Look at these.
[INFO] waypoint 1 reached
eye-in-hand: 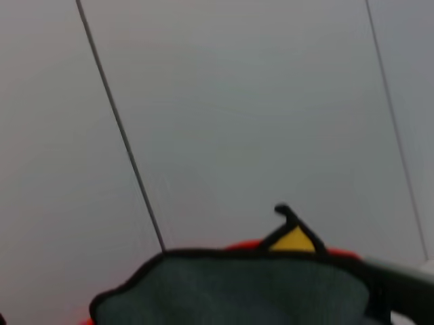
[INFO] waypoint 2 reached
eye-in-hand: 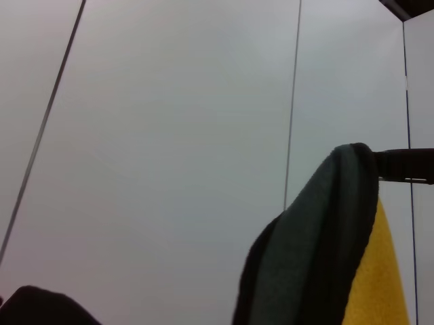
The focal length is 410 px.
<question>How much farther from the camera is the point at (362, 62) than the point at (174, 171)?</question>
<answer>about 35.1 cm</answer>
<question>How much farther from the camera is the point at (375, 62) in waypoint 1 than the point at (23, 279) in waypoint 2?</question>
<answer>15.1 cm</answer>
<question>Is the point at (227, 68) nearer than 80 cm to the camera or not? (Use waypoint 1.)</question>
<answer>yes</answer>
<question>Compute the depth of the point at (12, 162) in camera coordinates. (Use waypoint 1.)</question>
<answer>about 36.3 cm</answer>
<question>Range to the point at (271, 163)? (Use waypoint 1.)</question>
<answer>about 49.8 cm</answer>
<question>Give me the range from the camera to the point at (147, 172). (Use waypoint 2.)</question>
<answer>about 53.4 cm</answer>
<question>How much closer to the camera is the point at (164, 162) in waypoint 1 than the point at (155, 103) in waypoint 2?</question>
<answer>13.4 cm</answer>
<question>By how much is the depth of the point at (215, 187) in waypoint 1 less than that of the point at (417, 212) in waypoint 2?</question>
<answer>40.8 cm</answer>
